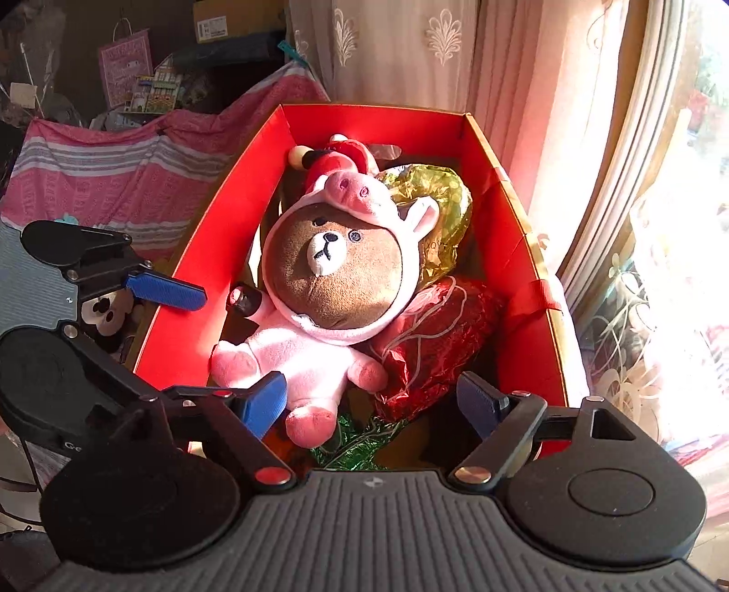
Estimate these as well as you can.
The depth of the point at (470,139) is 0.39 m.
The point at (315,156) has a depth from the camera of 0.38 m.
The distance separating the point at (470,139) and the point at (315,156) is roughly 0.19 m.
